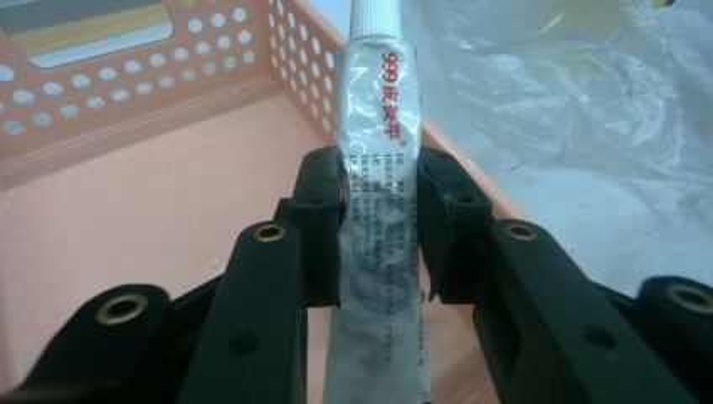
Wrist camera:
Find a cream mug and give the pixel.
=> No cream mug in this image
